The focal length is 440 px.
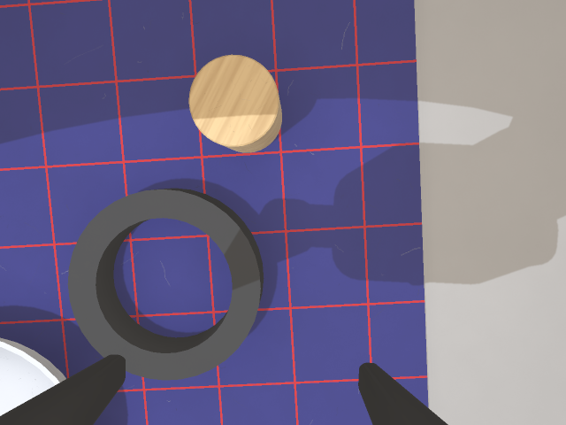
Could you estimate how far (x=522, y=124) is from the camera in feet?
0.836

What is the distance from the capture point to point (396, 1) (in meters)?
0.249

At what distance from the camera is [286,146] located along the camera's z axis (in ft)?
0.844

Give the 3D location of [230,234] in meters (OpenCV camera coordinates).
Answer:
(-0.029, 0.012, 0.238)

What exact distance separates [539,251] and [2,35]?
34.1cm

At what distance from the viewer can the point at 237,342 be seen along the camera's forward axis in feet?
0.798

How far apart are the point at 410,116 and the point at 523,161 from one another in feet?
0.234

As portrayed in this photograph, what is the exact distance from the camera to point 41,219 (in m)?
0.265

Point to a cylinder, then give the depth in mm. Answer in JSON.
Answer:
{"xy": [236, 104], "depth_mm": 200}

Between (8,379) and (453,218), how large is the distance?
0.288m

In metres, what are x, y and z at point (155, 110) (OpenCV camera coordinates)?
(-0.075, -0.060, 0.257)

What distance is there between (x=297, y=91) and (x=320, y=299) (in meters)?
0.124

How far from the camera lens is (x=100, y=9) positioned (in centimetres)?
25.3

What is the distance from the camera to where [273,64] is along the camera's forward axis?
0.253 m

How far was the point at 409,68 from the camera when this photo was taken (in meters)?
0.252
